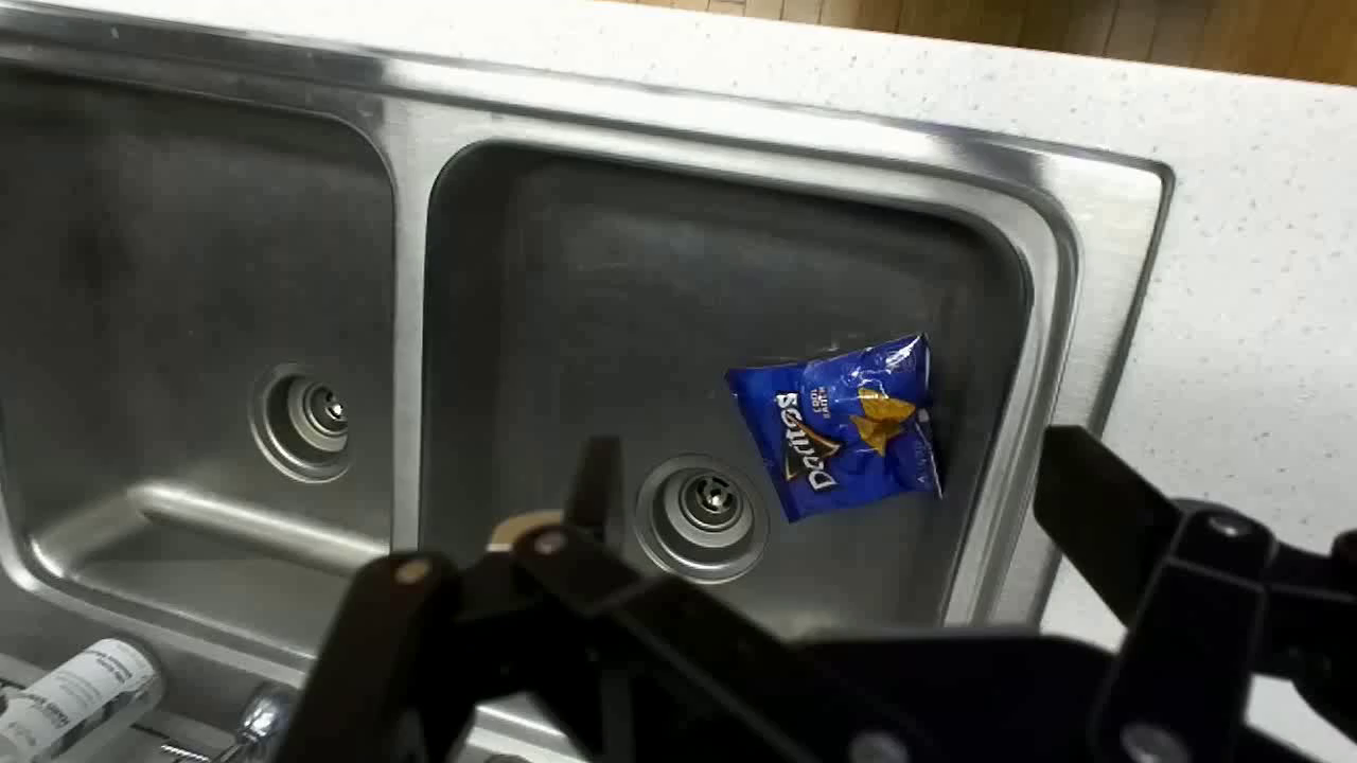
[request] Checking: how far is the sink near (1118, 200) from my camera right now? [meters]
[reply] 0.380m
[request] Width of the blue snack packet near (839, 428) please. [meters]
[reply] 0.124m
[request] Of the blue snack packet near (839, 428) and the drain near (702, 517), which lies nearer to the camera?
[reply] the blue snack packet
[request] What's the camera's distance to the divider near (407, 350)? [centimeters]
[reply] 51.2cm
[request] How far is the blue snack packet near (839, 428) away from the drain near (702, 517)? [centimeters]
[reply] 18.0cm
